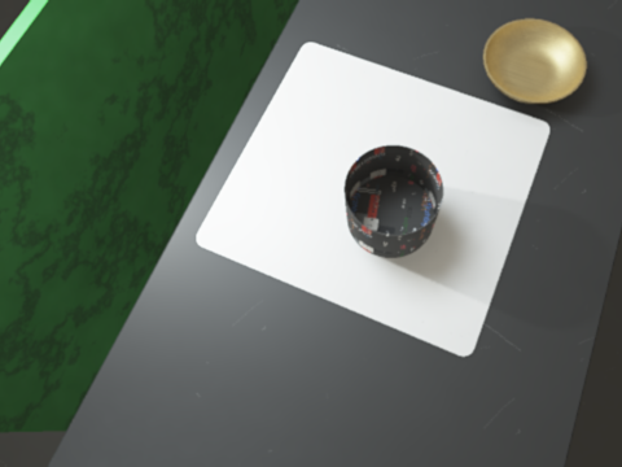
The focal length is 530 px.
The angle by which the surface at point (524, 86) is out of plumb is 89 deg.
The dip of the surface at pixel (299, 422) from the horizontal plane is 0 deg.
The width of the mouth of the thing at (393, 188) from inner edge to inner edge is 12.0 centimetres.
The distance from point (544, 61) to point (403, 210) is 33.2 centimetres.
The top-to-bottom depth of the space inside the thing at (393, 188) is 8.6 centimetres.
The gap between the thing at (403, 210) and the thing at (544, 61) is 18.1 centimetres.
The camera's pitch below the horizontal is 69 deg.
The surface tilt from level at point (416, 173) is 90 deg.
